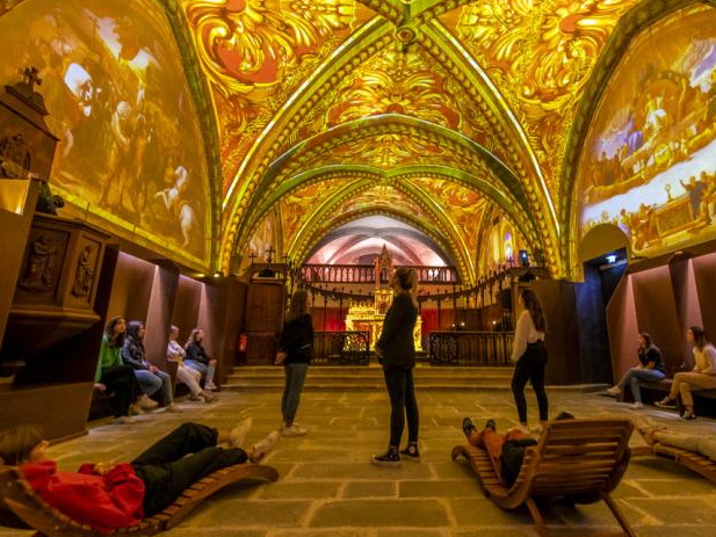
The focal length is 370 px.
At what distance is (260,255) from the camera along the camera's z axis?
13173 mm

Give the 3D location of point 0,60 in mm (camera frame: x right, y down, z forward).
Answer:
(-3489, -2069, 4041)

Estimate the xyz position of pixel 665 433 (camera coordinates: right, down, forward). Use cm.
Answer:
(234, 125, 265)

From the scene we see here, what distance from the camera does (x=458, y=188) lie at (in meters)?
14.1

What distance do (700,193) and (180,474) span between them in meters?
6.99

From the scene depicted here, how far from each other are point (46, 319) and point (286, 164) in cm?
756

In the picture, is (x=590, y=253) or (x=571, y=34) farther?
(x=590, y=253)

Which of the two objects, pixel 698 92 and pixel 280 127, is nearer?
pixel 698 92

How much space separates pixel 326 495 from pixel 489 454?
3.46ft

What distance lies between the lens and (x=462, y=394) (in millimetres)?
6786

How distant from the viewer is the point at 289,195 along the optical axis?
13.6m

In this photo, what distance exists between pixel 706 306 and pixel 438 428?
15.4ft

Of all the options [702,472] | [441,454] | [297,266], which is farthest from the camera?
[297,266]

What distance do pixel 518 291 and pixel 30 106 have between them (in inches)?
337

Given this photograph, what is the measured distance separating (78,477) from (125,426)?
316cm

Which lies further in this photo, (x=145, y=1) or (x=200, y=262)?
(x=200, y=262)

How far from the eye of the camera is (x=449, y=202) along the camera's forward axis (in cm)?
1511

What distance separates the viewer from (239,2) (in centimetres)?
639

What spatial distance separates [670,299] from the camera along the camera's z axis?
5849mm

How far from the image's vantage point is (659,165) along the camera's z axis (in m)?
5.70

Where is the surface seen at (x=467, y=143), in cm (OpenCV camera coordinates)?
(304, -345, 983)

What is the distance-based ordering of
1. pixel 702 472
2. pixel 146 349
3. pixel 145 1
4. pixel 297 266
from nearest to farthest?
pixel 702 472
pixel 145 1
pixel 146 349
pixel 297 266

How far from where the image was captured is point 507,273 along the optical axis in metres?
9.46
